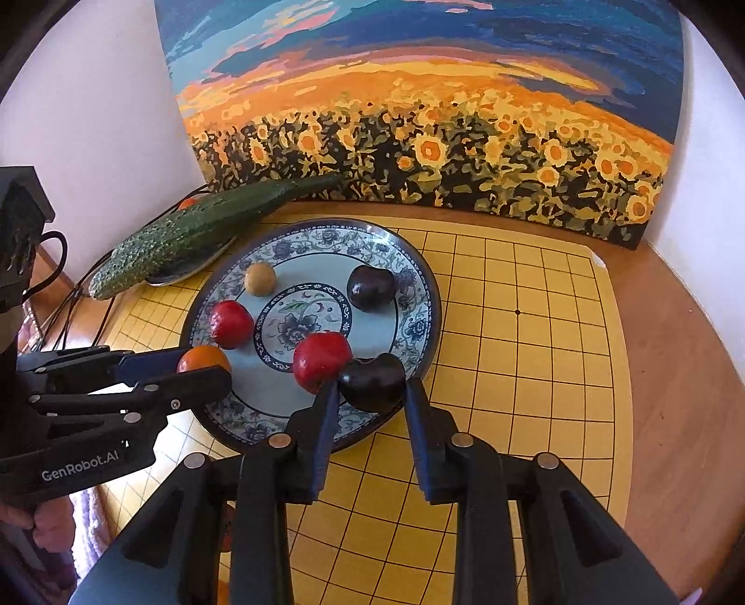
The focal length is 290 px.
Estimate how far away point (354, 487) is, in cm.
12.5
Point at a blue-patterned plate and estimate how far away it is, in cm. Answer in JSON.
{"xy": [419, 289], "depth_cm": 17.2}
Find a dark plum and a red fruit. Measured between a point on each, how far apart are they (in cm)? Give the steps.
Dark plum: at (372, 381), depth ≈ 11.3 cm
Red fruit: at (321, 360), depth ≈ 13.4 cm
Offset across the image ≈ 2.5 cm
Depth offset = 13.4 - 11.3 = 2.1 cm
Total distance = sqrt(offset across the image^2 + depth offset^2) = sqrt(2.5^2 + 2.1^2) = 3.3 cm
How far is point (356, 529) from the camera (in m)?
0.111
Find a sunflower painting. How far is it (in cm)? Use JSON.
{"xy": [419, 116], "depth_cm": 18.3}
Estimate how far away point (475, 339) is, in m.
0.164
